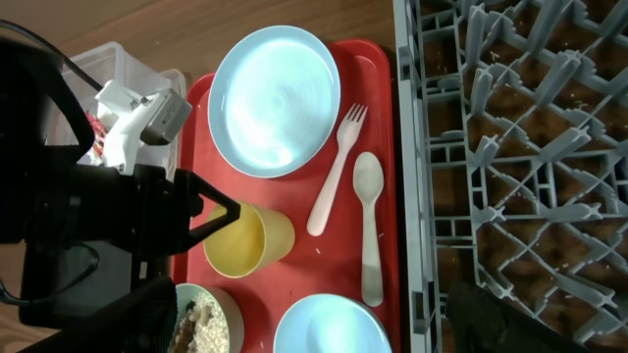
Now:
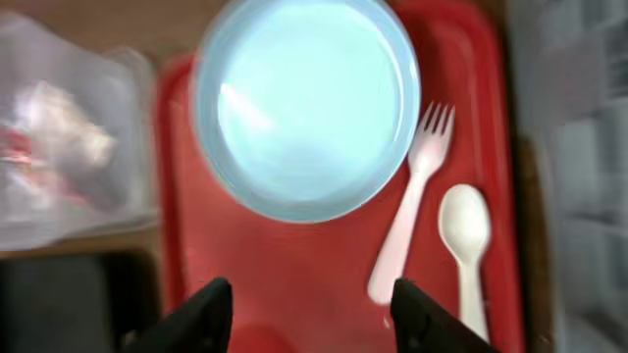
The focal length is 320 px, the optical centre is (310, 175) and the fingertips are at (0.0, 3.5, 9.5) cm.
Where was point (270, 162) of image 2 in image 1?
[253, 142]
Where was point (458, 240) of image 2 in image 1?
[363, 189]
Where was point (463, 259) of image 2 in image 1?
[366, 201]
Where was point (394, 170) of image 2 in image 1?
[325, 140]
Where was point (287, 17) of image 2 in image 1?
[269, 50]
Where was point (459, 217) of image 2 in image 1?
[365, 173]
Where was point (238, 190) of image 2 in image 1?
[230, 159]
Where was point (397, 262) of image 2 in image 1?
[327, 206]
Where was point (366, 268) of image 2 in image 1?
[307, 210]
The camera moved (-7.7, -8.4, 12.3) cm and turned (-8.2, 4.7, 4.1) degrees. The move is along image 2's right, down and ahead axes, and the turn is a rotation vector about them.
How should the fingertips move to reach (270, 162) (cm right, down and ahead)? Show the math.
Match in image 1: (253, 142)
Lens distortion: small
With the camera's turn undone = (253, 142) rotated by (8.2, -4.7, -4.1) degrees = (220, 99)
Disparity in y = 99 − 162 = -63 px
Pixels from centre = 99 − 175 = -76 px
Depth = (focal length × move down − pixels from centre × move ahead) ÷ disparity = (320 × (-8.4) − (-76) × 12.3) ÷ (-63) = (-2688 − (-934.8)) ÷ (-63) = -1753.2 ÷ (-63) = 27.8 cm
Right of the camera = (x − centre x) × depth ÷ focal length = (270 − 310) × 27.8 ÷ 320 = -3.5 cm
Down from the camera = (y − centre y) × depth ÷ focal length = (162 − 175) × 27.8 ÷ 320 = -1.1 cm
Offset = (right, down, depth) − fingertips = (-3.5, -1.1, 27.8) − (0.0, 3.5, 9.5) = (-3.5, -4.6, 18.3) cm
Would the fingertips close on that exact spot? no
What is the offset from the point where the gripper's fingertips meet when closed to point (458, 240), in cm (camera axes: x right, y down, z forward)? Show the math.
Match in image 1: (363, 189)
Lens distortion: small
With the camera's turn undone = (363, 189) rotated by (8.2, -4.7, -4.1) degrees = (336, 140)
Disparity in x = 336 − 458 = -122 px
Pixels from centre = 336 − 310 = 26 px
Depth = (focal length × move right − pixels from centre × move ahead) ÷ disparity = (320 × (-7.7) − 26 × 12.3) ÷ (-122) = (-2464 − 319.8) ÷ (-122) = -2783.8 ÷ (-122) = 22.8 cm
Right of the camera = (x − centre x) × depth ÷ focal length = (458 − 310) × 22.8 ÷ 320 = 10.5 cm
Down from the camera = (y − centre y) × depth ÷ focal length = (240 − 175) × 22.8 ÷ 320 = 4.6 cm
Offset = (right, down, depth) − fingertips = (10.5, 4.6, 22.8) − (0.0, 3.5, 9.5) = (10.5, 1.1, 13.3) cm
Would the fingertips close on that exact spot? no
